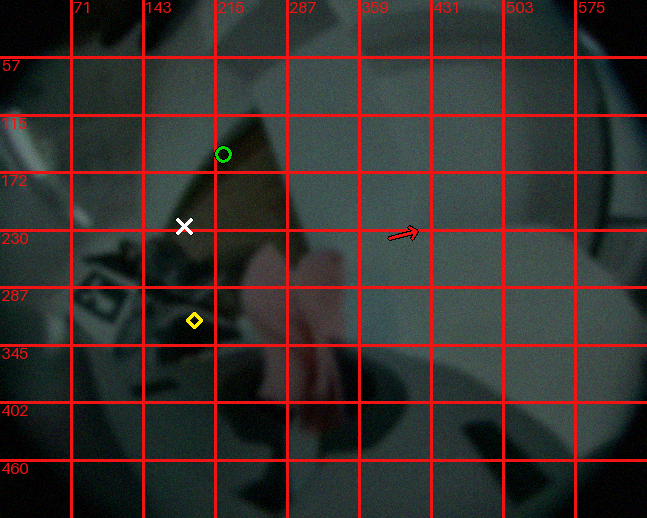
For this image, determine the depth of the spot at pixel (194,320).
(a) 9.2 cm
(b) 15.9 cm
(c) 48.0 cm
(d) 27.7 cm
(b)

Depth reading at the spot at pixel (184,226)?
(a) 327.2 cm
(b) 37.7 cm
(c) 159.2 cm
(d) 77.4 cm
(c)

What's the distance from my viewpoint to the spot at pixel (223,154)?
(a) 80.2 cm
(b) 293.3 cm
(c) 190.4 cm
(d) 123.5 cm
(a)

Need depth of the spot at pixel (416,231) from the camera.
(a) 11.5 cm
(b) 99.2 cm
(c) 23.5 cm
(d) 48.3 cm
(d)

